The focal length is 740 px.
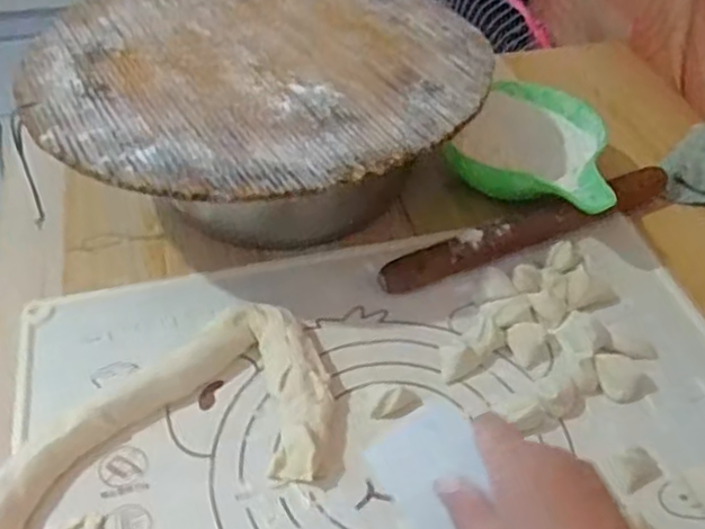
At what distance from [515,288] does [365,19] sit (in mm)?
264

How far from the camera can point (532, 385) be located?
512 millimetres

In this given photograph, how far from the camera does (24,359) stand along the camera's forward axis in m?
0.54

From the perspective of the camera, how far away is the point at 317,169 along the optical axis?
48.7 centimetres

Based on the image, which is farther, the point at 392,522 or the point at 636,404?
the point at 636,404

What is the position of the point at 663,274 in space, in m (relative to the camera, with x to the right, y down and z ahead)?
(0.257, 0.008, 0.600)

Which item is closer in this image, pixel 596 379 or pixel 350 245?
pixel 596 379

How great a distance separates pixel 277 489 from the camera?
45.7 cm

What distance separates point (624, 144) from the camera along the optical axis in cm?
74.9

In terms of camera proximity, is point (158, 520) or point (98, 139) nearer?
point (158, 520)

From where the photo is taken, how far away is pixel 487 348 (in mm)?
525

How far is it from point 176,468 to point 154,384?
0.196 feet

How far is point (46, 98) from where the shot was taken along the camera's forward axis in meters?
0.56

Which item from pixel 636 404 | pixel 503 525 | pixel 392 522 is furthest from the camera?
pixel 636 404

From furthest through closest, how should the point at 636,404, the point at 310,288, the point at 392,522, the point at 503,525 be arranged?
the point at 310,288 > the point at 636,404 > the point at 392,522 > the point at 503,525

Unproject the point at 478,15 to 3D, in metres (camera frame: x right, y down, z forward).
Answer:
(0.168, -0.331, 0.997)

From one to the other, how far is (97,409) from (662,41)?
69.9 cm

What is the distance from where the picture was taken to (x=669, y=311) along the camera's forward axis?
56.2 cm

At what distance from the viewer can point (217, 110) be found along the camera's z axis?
1.763 ft

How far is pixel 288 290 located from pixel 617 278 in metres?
0.27

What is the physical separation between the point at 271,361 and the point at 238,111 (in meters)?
0.18

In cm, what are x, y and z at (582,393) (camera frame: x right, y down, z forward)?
(16.3, 9.1, 51.0)

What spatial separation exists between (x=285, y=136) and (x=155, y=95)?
11.2 centimetres
